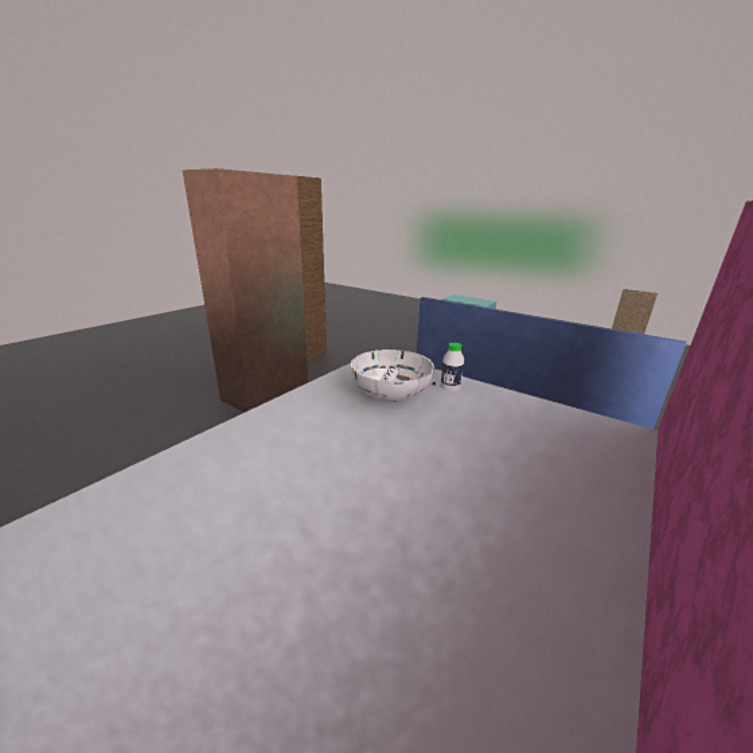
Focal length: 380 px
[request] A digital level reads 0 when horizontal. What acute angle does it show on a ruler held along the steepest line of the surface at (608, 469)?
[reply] Approx. 0 degrees.
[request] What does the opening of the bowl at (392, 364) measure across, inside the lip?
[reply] Approx. 0.188 m.
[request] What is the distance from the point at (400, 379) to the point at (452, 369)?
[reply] Approx. 0.133 m.
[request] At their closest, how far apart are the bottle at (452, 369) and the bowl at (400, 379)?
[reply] Approx. 0.041 m.
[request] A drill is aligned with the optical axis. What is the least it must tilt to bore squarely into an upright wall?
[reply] Approx. 24 degrees.
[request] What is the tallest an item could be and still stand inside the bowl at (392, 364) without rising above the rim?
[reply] Approx. 0.078 m.
